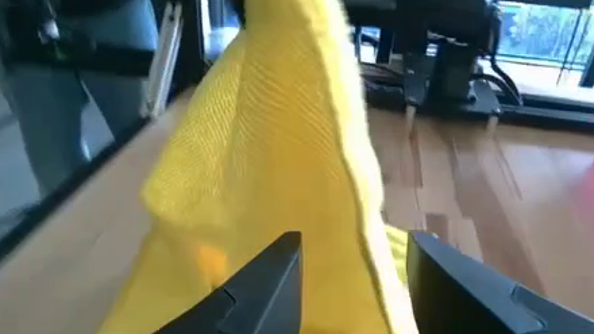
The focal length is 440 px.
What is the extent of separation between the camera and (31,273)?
1.036ft

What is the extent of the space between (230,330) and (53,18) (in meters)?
0.683

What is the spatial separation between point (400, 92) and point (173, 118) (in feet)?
0.963

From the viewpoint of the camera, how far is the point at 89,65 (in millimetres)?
626

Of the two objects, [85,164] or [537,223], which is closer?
[537,223]

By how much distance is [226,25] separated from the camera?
60.2cm

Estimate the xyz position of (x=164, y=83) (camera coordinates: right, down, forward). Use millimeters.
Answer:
(-160, -101, 541)

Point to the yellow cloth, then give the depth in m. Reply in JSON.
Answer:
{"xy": [272, 106], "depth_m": 0.142}

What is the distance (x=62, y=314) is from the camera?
0.945ft

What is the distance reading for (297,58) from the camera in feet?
0.435

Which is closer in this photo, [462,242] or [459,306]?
[459,306]

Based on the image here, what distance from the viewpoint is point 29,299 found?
29.8cm

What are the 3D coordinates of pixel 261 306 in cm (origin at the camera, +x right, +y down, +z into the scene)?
(-0.5, 2.1, 6.7)

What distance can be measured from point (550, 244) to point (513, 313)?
36.0 centimetres

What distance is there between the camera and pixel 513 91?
586 mm

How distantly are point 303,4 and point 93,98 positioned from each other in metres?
0.579

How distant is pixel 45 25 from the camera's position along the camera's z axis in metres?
0.621

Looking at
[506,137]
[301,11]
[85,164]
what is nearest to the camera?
[301,11]
